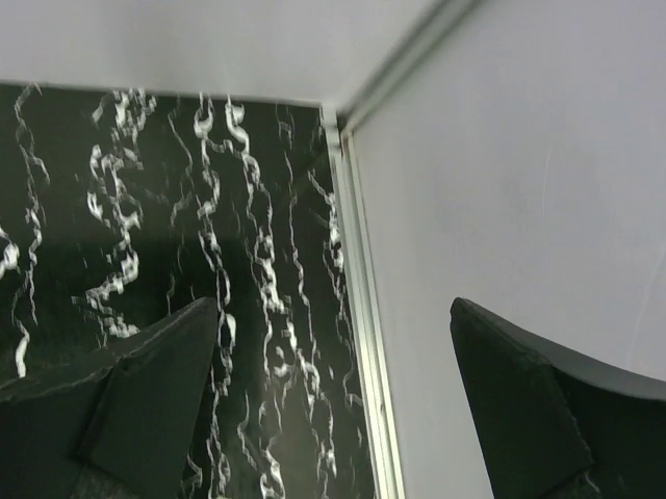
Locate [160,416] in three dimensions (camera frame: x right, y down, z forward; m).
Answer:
(-0.044, 0.041, 0.101)

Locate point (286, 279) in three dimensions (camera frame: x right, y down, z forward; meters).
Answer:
(-0.062, 0.031, 0.499)

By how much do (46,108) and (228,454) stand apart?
0.421 metres

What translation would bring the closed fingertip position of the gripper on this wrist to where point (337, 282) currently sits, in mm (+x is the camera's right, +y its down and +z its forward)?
(3, 17, 375)

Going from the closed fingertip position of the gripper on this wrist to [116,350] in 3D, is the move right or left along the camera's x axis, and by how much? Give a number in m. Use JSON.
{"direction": "left", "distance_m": 0.051}

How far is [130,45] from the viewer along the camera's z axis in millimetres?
396

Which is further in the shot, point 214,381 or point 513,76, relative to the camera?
point 214,381

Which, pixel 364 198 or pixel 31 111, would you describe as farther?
pixel 364 198

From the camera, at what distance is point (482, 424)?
11.8cm

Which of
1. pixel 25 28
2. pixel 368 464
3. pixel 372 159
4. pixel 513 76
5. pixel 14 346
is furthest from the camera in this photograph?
pixel 372 159

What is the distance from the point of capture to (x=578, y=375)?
0.076 metres

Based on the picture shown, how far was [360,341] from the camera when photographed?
1.717 feet

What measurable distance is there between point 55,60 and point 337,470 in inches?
21.21

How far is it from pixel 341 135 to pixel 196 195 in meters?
0.230

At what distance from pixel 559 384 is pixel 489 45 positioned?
0.356m

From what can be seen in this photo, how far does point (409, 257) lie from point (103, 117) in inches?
15.14

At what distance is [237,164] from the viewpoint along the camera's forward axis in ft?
1.641

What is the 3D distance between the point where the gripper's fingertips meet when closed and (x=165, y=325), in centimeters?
5.8

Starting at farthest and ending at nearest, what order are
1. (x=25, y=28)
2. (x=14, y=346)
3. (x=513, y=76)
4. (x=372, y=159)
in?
(x=372, y=159), (x=14, y=346), (x=25, y=28), (x=513, y=76)

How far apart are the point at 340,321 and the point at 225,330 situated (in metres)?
0.142

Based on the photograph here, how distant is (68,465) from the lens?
68 mm

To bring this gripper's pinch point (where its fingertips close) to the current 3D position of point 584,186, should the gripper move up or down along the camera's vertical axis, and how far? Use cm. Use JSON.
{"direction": "up", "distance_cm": 6.7}

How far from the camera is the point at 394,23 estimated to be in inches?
16.25

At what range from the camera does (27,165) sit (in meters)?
0.415

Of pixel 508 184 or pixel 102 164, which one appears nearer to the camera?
pixel 508 184

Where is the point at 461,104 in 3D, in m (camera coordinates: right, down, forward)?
(0.120, -0.144, 0.392)

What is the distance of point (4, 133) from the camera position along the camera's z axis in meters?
0.412
